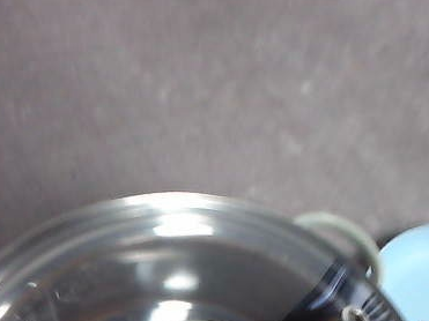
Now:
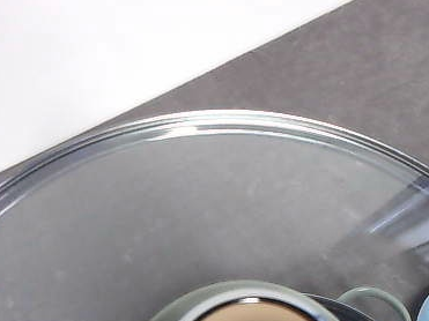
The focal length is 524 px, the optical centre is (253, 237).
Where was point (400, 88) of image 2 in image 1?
[354, 23]
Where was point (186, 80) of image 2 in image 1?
out of view
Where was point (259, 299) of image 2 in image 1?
moved
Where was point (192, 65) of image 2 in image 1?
out of view
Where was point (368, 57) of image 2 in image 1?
out of view
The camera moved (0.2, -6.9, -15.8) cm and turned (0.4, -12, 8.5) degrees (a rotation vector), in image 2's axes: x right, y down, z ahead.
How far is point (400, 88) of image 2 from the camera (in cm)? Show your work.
In image 1: (354, 23)
Lens distortion: small
Corrected for the turn = (354, 23) rotated by (-0.4, 12, -8.5) degrees = (438, -7)
Disparity in y = -7 − 88 = -95 px
Pixels from centre = -7 − 237 = -244 px
Depth = (focal length × move down − pixels from centre × move ahead) ÷ disparity = (524 × (-6.9) − (-244) × (-15.8)) ÷ (-95) = (-3615.6 − 3855.2) ÷ (-95) = -7470.8 ÷ (-95) = 78.6 cm
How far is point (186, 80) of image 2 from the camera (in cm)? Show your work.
In image 1: out of view, so can't triangulate
Depth by eye ≈ 80.4 cm
